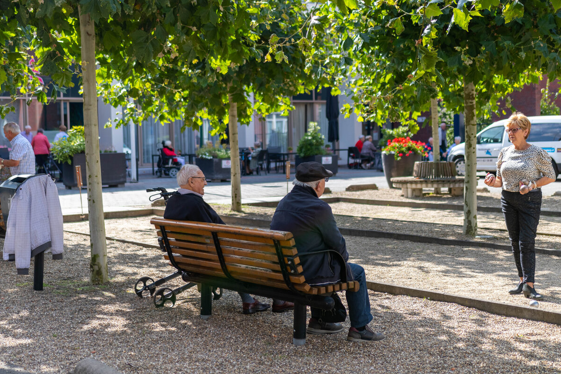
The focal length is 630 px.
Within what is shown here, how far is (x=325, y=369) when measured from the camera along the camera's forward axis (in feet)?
13.1

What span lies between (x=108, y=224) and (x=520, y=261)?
7.62 metres

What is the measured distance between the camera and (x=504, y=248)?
8070 mm

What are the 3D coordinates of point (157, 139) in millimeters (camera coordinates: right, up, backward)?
(-5334, 2070, -27219)

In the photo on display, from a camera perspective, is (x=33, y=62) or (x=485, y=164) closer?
(x=33, y=62)

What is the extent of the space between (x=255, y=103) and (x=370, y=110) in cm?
587

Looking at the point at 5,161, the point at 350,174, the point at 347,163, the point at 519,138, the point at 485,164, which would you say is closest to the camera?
the point at 519,138

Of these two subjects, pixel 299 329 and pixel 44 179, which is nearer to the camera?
pixel 299 329

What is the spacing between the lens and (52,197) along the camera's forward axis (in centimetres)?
626

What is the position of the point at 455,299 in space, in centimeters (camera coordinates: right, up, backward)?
(153, -98, -547)

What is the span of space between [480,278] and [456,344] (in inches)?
84.7

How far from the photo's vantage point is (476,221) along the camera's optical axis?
8844mm

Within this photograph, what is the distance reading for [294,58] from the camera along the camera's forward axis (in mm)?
11109

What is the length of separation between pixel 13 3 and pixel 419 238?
592 cm

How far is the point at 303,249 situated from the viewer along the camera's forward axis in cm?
432

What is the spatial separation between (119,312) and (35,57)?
14991 mm

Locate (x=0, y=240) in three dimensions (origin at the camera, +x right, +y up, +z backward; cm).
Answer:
(-411, -79, -921)

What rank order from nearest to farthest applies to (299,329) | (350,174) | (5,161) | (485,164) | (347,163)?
(299,329), (5,161), (485,164), (350,174), (347,163)

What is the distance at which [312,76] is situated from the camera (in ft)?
37.4

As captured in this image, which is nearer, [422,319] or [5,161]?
[422,319]

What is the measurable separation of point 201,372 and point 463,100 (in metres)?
6.71

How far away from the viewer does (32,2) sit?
5.25 metres

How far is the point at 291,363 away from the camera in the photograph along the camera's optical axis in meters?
4.10
